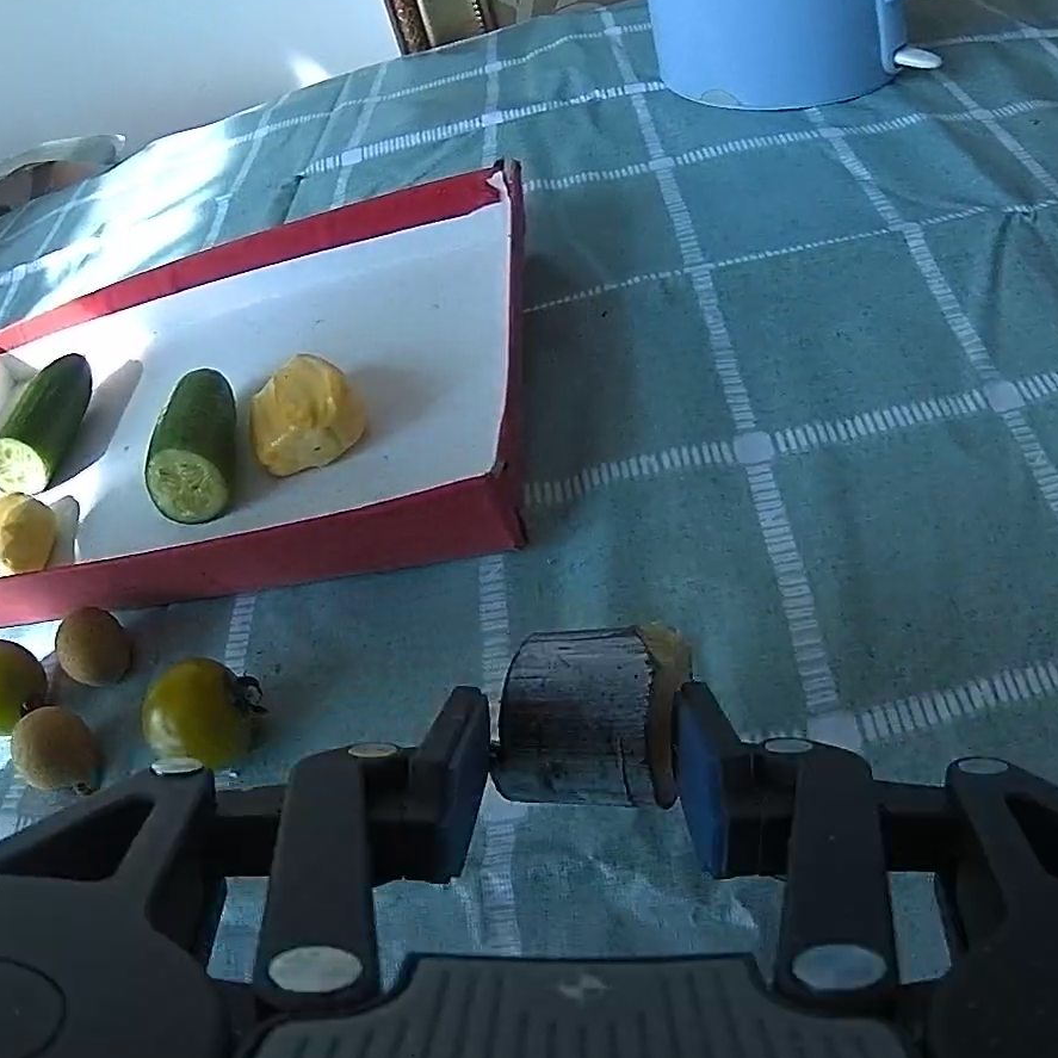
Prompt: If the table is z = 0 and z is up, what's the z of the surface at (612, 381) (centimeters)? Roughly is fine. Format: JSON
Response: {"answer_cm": 0}

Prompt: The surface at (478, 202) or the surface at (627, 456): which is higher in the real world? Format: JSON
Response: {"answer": "surface at (478, 202)"}

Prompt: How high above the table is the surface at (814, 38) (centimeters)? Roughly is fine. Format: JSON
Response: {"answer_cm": 4}

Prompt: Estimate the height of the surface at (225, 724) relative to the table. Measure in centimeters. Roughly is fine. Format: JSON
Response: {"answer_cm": 2}

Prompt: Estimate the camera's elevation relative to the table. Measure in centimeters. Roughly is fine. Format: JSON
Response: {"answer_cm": 21}

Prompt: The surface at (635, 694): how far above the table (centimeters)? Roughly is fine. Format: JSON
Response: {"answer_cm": 9}

